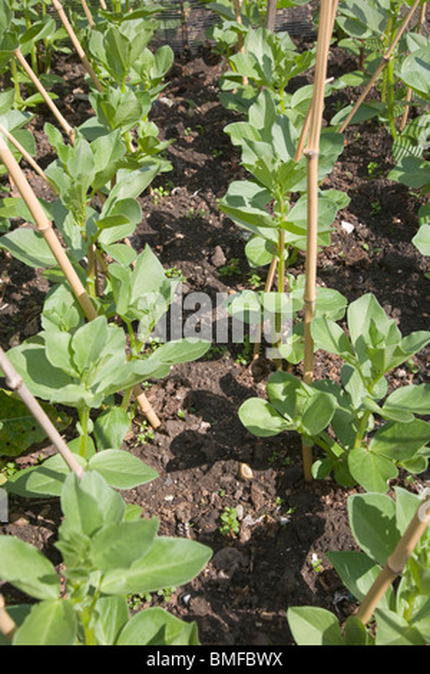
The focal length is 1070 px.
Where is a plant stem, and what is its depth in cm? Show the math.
Location: (280, 290)
Opposite edges: (278, 369), (281, 230)
Span in pixels = sqrt((281 - 278)**2 + (369 - 230)**2) = 139 px
Physical span ~ 20.0 cm
Depth = focal length * physical span / span in pixels = 1070 * 20.0 / 139 = 154.0 cm
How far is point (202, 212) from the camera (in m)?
1.946
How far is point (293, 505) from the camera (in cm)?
152.4
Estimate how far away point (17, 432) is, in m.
1.555
